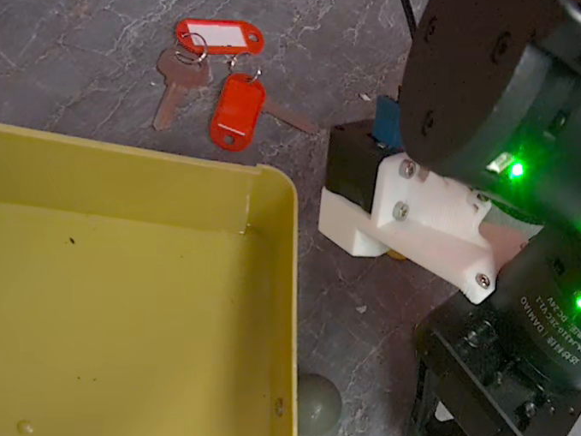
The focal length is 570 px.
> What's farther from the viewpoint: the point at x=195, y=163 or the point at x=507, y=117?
the point at x=195, y=163
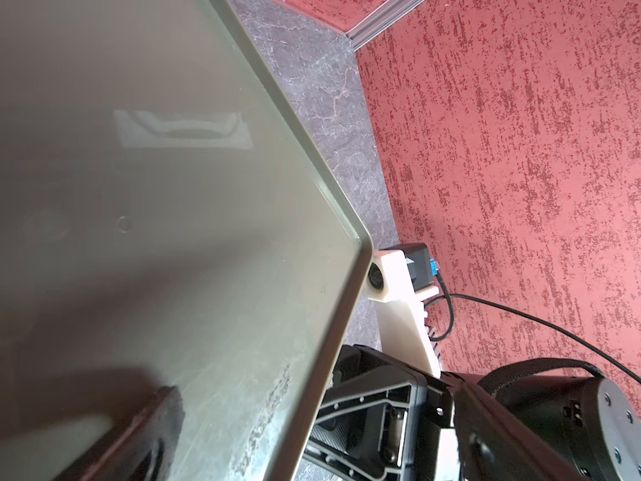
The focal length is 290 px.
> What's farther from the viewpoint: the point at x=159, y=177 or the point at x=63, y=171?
the point at x=159, y=177
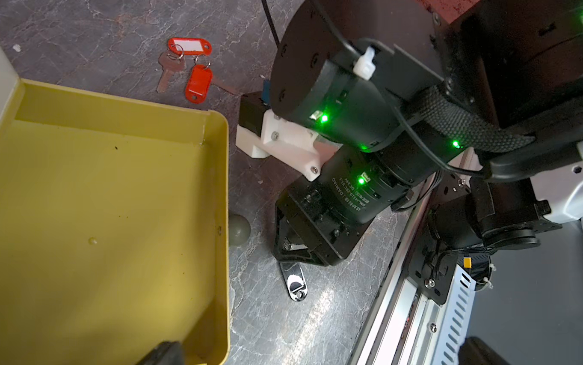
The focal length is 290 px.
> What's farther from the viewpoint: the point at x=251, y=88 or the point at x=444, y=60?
the point at x=251, y=88
